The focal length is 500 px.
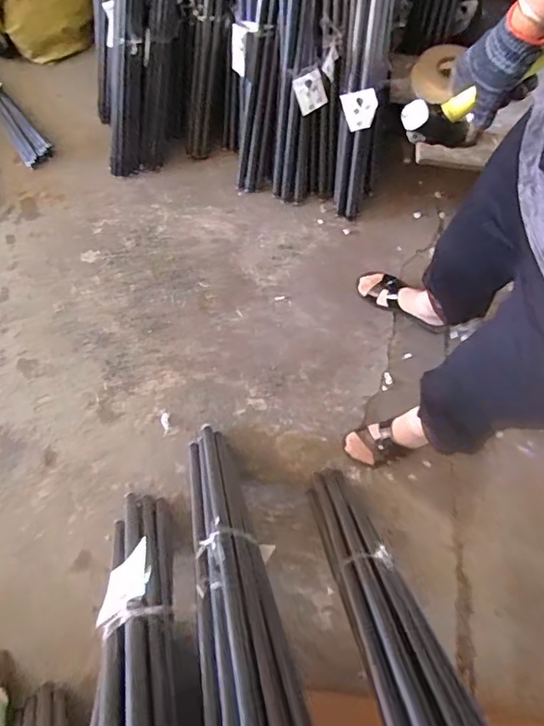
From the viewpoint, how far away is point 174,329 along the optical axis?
1.245 meters

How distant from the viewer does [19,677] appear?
1034 mm

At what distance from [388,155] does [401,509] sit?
2.828 ft

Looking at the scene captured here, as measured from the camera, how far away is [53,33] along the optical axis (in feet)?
4.533

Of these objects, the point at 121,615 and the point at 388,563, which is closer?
the point at 121,615

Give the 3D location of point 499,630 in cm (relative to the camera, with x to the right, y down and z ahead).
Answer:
(43.5, 49.7, 110.2)

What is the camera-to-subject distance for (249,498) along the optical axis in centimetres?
114.0

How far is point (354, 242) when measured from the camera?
1.325 m

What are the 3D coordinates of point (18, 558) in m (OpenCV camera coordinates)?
(-0.531, 0.393, 1.099)

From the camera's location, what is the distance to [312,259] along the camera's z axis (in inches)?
51.84

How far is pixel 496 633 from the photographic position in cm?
110.0

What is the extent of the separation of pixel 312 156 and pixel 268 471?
796 mm

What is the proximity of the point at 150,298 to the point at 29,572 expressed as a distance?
642 millimetres

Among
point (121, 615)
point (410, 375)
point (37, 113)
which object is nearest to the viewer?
point (121, 615)

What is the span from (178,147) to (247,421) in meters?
0.778

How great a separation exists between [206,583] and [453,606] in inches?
24.18

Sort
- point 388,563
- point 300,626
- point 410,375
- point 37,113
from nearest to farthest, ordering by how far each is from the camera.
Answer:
point 388,563
point 300,626
point 410,375
point 37,113

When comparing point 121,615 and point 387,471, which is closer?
point 121,615

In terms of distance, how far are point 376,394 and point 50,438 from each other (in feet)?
2.483

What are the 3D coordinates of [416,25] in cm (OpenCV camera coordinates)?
(35.8, -83.4, 111.4)

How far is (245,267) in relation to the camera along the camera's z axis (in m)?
1.300

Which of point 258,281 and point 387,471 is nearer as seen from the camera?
point 387,471

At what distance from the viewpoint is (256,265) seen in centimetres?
130.2
